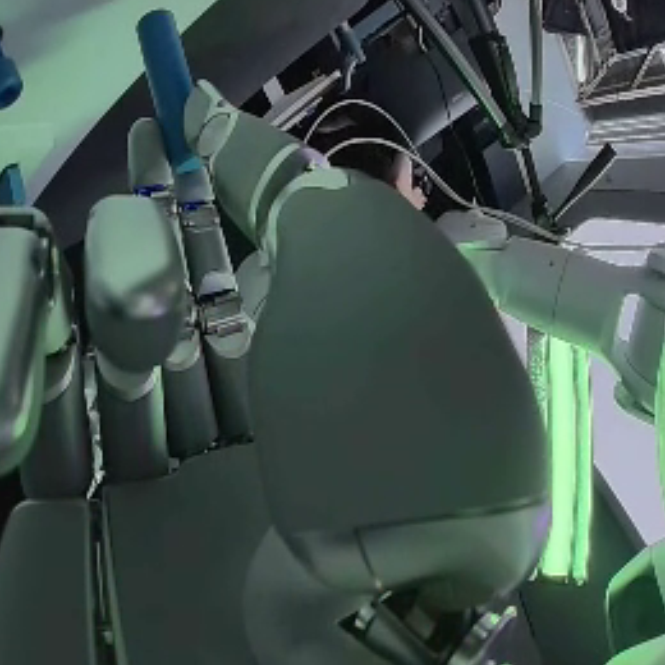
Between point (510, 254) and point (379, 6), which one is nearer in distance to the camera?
point (510, 254)

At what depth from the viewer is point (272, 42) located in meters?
0.336

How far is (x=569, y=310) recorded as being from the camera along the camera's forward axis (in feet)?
1.229

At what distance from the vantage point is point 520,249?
1.380 feet

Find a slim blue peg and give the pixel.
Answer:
(162, 80)

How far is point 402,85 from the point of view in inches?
50.49

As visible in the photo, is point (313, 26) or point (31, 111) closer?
point (31, 111)

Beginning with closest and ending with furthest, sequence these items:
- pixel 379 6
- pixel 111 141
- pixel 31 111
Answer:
pixel 31 111
pixel 111 141
pixel 379 6

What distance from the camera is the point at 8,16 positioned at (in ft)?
0.184

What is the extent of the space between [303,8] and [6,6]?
0.331 meters

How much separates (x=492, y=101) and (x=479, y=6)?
0.147m

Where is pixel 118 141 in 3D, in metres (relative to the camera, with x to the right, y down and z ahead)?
(-0.200, -0.138, 0.258)

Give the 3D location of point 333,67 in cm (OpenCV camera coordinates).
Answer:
(3.1, -92.9, 133.1)

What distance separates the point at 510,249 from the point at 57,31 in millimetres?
491

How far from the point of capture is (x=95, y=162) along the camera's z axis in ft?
0.828

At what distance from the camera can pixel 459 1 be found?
1.911 feet

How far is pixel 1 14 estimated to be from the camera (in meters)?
0.053

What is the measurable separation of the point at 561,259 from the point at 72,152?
521 millimetres
